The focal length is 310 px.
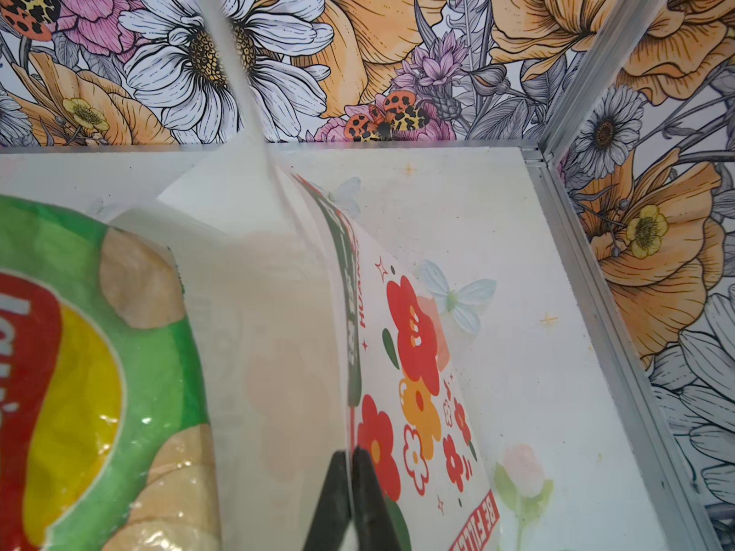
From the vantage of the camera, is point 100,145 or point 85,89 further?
point 100,145

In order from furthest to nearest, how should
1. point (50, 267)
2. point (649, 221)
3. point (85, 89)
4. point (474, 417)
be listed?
1. point (85, 89)
2. point (649, 221)
3. point (474, 417)
4. point (50, 267)

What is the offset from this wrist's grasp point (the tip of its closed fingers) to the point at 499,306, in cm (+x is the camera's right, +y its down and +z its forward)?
(18.4, -1.3, 34.0)

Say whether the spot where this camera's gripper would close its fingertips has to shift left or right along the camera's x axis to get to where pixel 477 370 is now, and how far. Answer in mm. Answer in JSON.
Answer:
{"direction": "right", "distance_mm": 140}

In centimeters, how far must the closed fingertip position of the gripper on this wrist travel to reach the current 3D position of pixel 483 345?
34.9

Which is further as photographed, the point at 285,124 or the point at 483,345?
the point at 285,124

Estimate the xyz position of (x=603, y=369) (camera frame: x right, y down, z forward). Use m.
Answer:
(0.286, 0.108, 0.388)

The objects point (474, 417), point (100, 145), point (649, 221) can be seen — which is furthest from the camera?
point (100, 145)

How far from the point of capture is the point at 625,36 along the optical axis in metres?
0.453

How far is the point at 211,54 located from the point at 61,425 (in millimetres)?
552

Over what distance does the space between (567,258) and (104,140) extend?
0.831 m

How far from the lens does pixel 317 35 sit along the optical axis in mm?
464

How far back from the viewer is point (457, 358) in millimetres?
394

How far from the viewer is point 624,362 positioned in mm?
416

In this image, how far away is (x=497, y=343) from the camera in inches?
15.96

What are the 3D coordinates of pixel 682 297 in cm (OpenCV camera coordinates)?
(37.7, 2.6, 39.2)

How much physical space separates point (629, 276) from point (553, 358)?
0.185 metres

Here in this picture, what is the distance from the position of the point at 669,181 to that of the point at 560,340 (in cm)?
22.5

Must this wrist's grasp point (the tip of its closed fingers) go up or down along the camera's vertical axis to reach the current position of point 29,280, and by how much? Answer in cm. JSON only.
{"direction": "up", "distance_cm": 5.3}

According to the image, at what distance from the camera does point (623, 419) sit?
363mm

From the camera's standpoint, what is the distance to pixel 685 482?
0.366 meters

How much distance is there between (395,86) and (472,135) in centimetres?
17.9

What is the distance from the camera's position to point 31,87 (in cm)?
49.1

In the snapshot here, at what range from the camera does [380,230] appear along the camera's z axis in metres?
0.489

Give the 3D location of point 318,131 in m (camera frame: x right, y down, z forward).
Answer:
(-0.094, -0.251, 0.584)

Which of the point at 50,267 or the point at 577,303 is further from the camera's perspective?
the point at 577,303

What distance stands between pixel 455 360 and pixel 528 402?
90 millimetres
